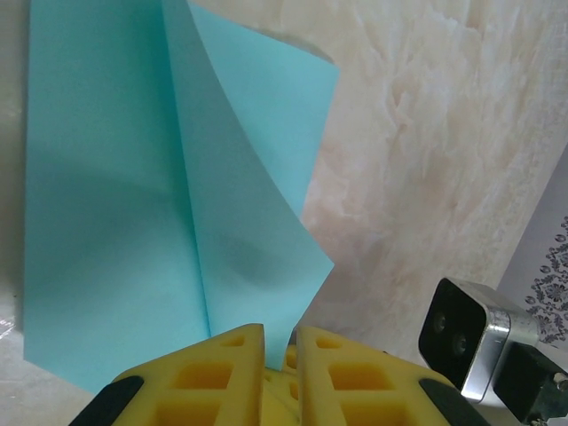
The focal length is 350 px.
<question>Work out how far the surface at (508, 366) is from the camera's viewpoint. A rough figure will do.</question>
<answer>Approx. 0.13 meters</answer>
<question>distance from camera to the surface at (147, 220)? A rough figure will do.</question>
<answer>Approx. 0.10 meters</answer>
<question>Please tell me the depth of the surface at (129, 408) as seen from the camera. A rough figure will do.</question>
<answer>Approx. 0.06 meters</answer>
<question>What's the depth to the surface at (175, 117)? A rough figure will do.</question>
<answer>Approx. 0.10 meters</answer>
<question>Checking: how far is the surface at (147, 220) from the surface at (129, 408)? A rough figure will do.</question>
<answer>Approx. 0.06 meters</answer>
